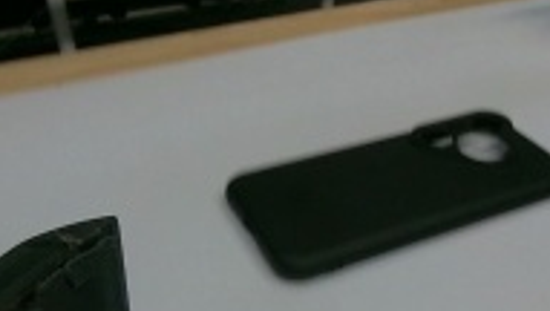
Relative to the camera, point <12, 82> sits at a depth of 46 centimeters.
Relative to the camera, point <249, 84> sits at a depth of 41 centimeters.
Relative to the camera, point <418, 56> sits at a depth of 45 centimeters.
Relative to the camera, point <404, 205> sits at a depth of 28 centimeters.
Relative to the camera, point <165, 21> sits at a depth of 219 centimeters.
Relative to the camera, point <502, 21> sits at a depth of 51 centimeters.
Relative to the camera, point <266, 185> sits at a depth of 30 centimeters.
